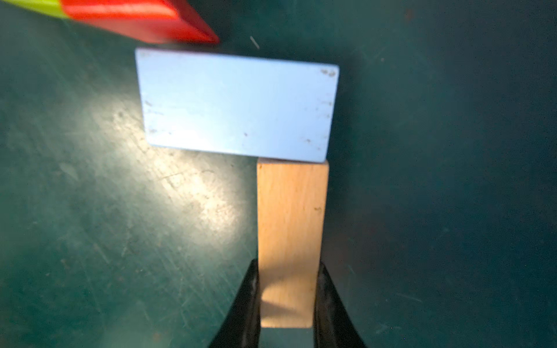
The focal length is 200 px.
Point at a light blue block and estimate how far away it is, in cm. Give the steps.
Position in the image: (227, 104)
Edge pixels: (141, 97), (332, 114)
Apparent span = √((332 − 141)² + (114 − 97)²) = 192 px
Physical span ≈ 6.1 cm
Depth = focal length × physical span ÷ apparent span = 200 × 6.1 ÷ 192 = 6.4 cm
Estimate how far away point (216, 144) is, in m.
0.066
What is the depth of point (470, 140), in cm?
7.8
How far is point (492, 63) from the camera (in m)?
0.070
